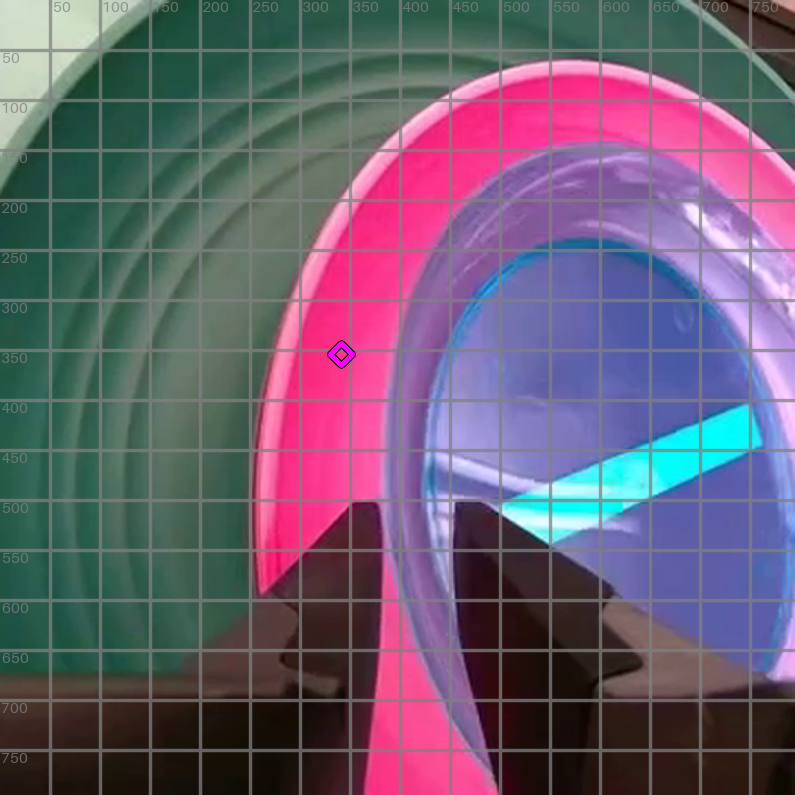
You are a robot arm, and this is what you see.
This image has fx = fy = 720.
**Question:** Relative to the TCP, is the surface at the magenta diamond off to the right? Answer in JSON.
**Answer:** {"value": false}

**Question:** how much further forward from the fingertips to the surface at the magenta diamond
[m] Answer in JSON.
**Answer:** {"value_m": 0.035}

